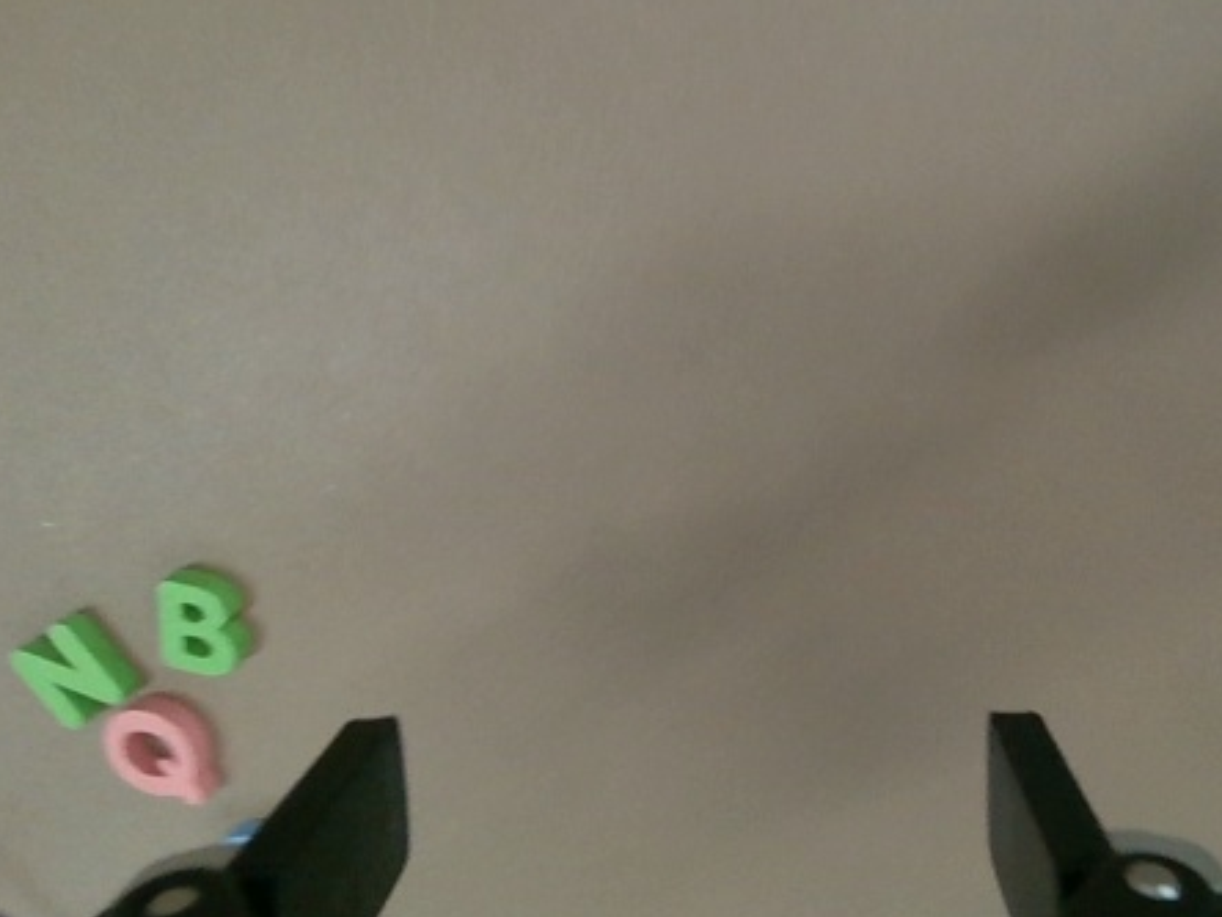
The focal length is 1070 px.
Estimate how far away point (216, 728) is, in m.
0.34
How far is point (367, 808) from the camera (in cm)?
13.6
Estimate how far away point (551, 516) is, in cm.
29.1
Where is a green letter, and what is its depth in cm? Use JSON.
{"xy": [78, 667], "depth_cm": 33.3}
